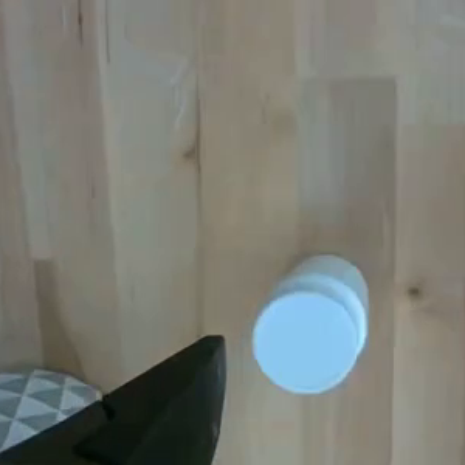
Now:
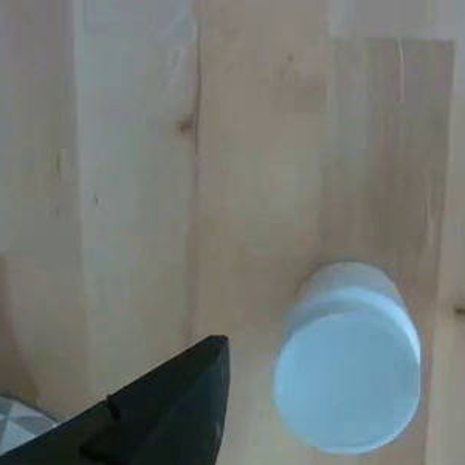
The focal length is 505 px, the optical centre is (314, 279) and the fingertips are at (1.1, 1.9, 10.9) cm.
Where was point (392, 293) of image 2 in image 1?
[352, 279]
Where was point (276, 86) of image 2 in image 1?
[259, 120]
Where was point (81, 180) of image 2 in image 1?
[111, 200]
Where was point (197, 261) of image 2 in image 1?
[203, 261]
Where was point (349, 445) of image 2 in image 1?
[320, 387]
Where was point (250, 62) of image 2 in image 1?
[237, 102]
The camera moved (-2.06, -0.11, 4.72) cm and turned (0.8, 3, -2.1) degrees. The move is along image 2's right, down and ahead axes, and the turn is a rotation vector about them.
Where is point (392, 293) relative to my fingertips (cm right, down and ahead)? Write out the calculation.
Same point in image 1: (352, 279)
Lens distortion: small
With the camera's turn undone = (352, 279) rotated by (-0.8, -3, 2.1) degrees = (325, 287)
Shift in x = 325 - 392 = -67 px
Pixels from centre = 325 - 314 = 11 px
Depth = (focal length × move right - pixels from centre × move ahead) / shift = (505 × (-2.06) - 11 × 4.72) / (-67) = (-1040.3 - 51.92) / (-67) = -1092.22 / (-67) = 16.3 cm
Right of the camera = (x - centre x) × depth / focal length = (392 - 314) × 16.3 / 505 = 2.5 cm
Down from the camera = (y - centre y) × depth / focal length = (293 - 279) × 16.3 / 505 = 0.5 cm
From the fingertips = (right, down, depth) - fingertips = (2.5, 0.5, 16.3) - (1.1, 1.9, 10.9) = (1.4, -1.4, 5.4) cm
Between the fingers? no
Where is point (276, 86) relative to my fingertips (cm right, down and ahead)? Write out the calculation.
Same point in image 1: (259, 120)
Lens distortion: small
With the camera's turn undone = (259, 120) rotated by (-0.8, -3, 2.1) degrees = (238, 124)
Shift in x = 238 - 276 = -38 px
Pixels from centre = 238 - 314 = -76 px
Depth = (focal length × move right - pixels from centre × move ahead) / shift = (505 × (-2.06) - (-76) × 4.72) / (-38) = (-1040.3 - (-358.72)) / (-38) = -681.58 / (-38) = 17.9 cm
Right of the camera = (x - centre x) × depth / focal length = (276 - 314) × 17.9 / 505 = -1.3 cm
Down from the camera = (y - centre y) × depth / focal length = (86 - 279) × 17.9 / 505 = -6.8 cm
From the fingertips = (right, down, depth) - fingertips = (-1.3, -6.8, 17.9) - (1.1, 1.9, 10.9) = (-2.4, -8.7, 7.0) cm
Between the fingers? no
